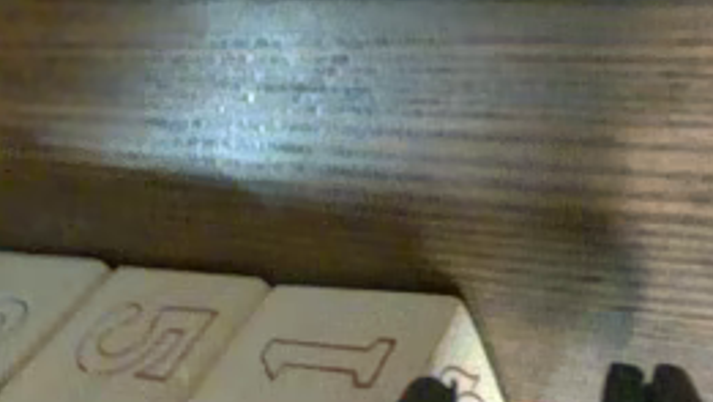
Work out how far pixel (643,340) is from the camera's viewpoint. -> 104 mm.
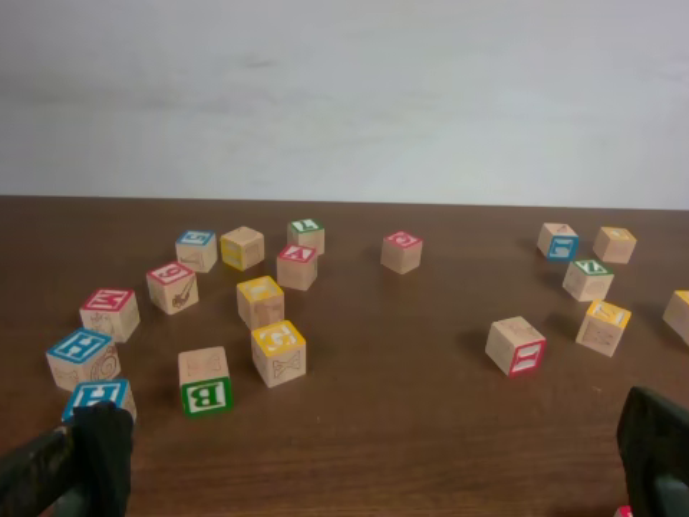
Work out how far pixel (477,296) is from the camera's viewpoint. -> 447 mm.
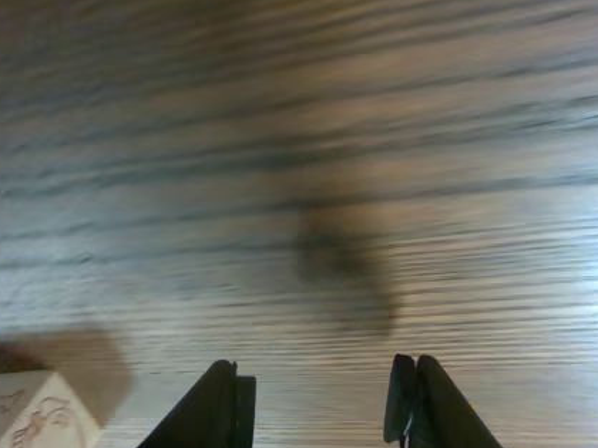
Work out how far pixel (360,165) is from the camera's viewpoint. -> 88 mm.
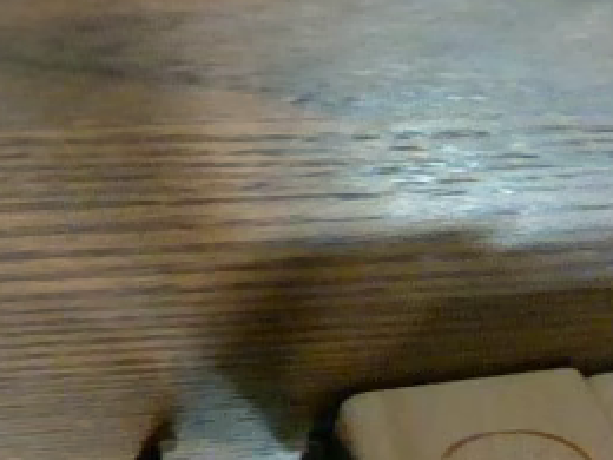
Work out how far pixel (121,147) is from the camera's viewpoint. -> 61 mm.
